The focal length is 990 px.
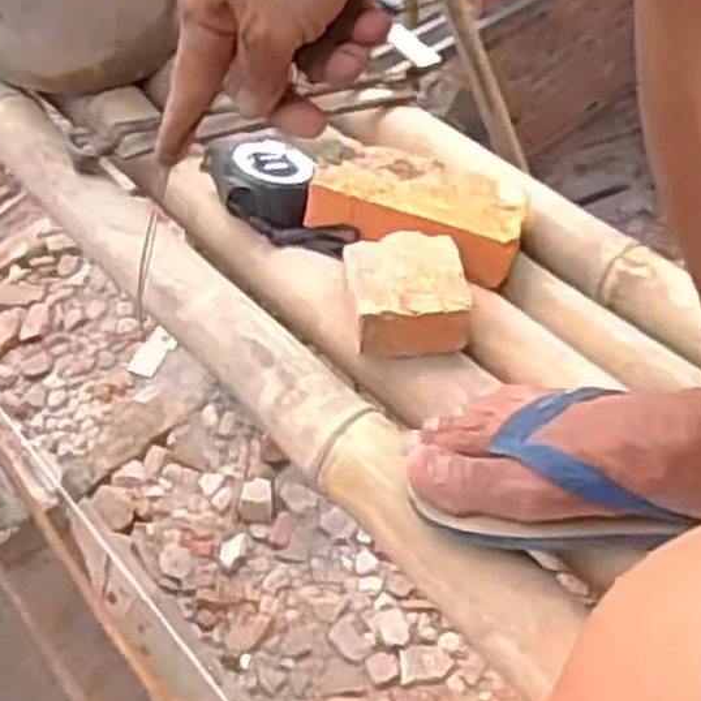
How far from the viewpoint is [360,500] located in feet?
2.10

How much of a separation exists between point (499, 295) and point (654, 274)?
0.11 m

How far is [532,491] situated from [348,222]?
277mm

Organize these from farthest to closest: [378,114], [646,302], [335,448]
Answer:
[378,114], [646,302], [335,448]

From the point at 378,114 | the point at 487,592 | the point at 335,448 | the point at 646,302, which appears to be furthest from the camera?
the point at 378,114

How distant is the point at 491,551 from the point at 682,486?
0.11m

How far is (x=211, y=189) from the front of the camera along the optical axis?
0.81m

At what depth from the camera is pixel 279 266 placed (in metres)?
0.77

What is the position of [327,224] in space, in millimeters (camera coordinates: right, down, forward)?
(-18, -98, 759)

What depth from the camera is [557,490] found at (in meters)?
0.56

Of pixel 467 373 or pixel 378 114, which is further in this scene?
pixel 378 114

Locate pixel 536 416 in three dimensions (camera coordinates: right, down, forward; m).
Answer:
(0.109, 0.038, 0.601)

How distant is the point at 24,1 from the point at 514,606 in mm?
641

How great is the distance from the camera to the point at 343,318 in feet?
2.43

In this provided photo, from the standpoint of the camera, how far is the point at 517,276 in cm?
77.3

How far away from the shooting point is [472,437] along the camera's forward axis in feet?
1.96

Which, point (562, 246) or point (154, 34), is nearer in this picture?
point (562, 246)

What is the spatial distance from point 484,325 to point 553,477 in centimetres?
18.6

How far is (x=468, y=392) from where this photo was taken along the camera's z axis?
2.270 feet

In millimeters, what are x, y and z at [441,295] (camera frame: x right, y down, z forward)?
(61, -38, 677)

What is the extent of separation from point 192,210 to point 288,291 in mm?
142

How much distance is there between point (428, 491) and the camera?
58.1 cm

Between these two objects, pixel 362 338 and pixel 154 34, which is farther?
pixel 154 34
